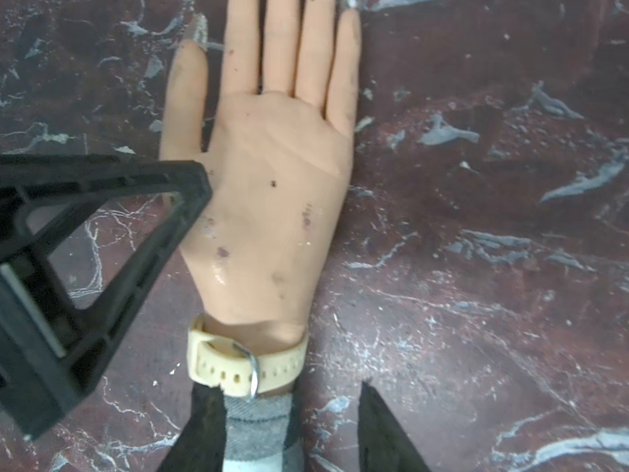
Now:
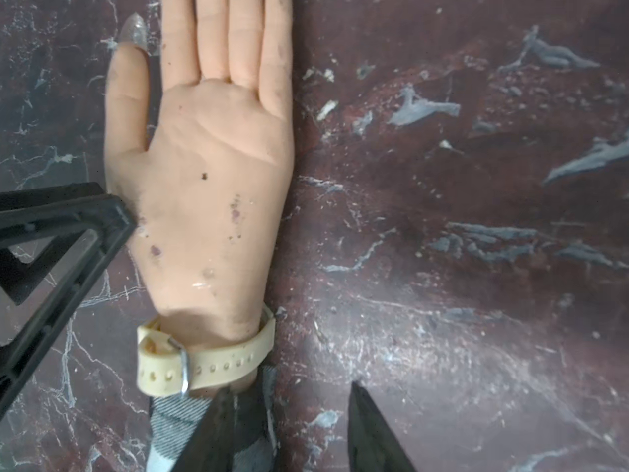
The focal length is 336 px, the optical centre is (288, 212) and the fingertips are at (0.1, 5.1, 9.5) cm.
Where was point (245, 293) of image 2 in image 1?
[306, 296]
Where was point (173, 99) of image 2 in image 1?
[239, 104]
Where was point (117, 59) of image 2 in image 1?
[184, 57]
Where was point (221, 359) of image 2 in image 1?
[282, 363]
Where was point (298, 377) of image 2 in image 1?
[312, 366]
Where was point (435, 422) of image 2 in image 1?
[439, 399]
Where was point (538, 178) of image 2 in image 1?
[535, 198]
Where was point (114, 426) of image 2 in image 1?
[90, 430]
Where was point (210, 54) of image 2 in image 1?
[280, 68]
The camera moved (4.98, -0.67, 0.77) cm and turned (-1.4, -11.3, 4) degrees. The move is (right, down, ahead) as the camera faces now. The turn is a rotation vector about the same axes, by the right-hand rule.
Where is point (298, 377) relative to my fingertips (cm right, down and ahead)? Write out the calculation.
Same point in image 1: (312, 366)
Lens distortion: small
Corrected for the turn = (312, 366) rotated by (1.4, 11.3, -4) degrees = (391, 357)
Parallax in x = 391 - 298 = 93 px
Pixels from centre = 391 - 288 = 103 px
Depth = (focal length × move right - pixels from centre × move ahead) / parallax = (336 × 4.98 - 103 × 0.77) / 93 = (1673.28 - 79.31) / 93 = 1593.97 / 93 = 17.1 cm
Right of the camera ≈ 0.5 cm
Down from the camera ≈ 7.8 cm
From the fingertips = (right, down, depth) - fingertips = (0.5, 7.8, 17.1) - (0.1, 5.1, 9.5) = (0.4, 2.7, 7.6) cm
Is that point where the fingertips would close? no
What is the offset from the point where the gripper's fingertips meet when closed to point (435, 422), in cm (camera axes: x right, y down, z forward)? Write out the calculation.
Same point in image 1: (439, 399)
Lens distortion: small
Corrected for the turn = (439, 399) rotated by (1.4, 11.3, -4) degrees = (539, 396)
Parallax in x = 539 - 435 = 104 px
Pixels from centre = 539 - 288 = 251 px
Depth = (focal length × move right - pixels from centre × move ahead) / parallax = (336 × 4.98 - 251 × 0.77) / 104 = (1673.28 - 193.27) / 104 = 1480.01 / 104 = 14.2 cm
Right of the camera ≈ 6.2 cm
Down from the camera ≈ 8.3 cm
From the fingertips = (right, down, depth) - fingertips = (6.2, 8.3, 14.2) - (0.1, 5.1, 9.5) = (6.1, 3.2, 4.7) cm
Is that point where the fingertips would close? no
